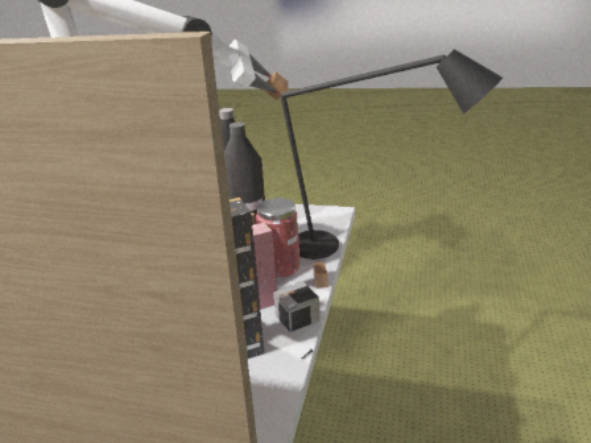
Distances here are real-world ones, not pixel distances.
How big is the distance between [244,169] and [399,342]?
4.239 ft

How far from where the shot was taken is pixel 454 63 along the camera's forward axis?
3.019 ft

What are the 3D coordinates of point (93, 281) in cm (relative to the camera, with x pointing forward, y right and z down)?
(49.2, -18.7, 5.5)

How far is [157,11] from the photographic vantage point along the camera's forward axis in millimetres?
1311

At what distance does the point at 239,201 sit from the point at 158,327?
37.6cm

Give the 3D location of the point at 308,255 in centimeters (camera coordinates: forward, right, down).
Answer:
(120.7, 2.6, 7.4)

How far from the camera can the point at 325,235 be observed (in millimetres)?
1272

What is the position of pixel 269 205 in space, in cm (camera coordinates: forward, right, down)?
(112.2, -5.4, -3.4)

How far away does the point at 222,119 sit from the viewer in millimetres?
1182

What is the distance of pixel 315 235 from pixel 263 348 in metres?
0.394

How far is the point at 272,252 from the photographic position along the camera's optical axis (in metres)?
1.016

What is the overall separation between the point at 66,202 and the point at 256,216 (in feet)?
2.216

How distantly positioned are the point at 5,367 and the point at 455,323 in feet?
6.275

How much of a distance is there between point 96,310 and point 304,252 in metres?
0.733

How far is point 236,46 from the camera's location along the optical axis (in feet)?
4.900

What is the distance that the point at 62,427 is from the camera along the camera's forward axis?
614 millimetres

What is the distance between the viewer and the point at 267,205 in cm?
112.3

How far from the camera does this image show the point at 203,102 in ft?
1.262

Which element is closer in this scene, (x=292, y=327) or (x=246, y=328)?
(x=246, y=328)
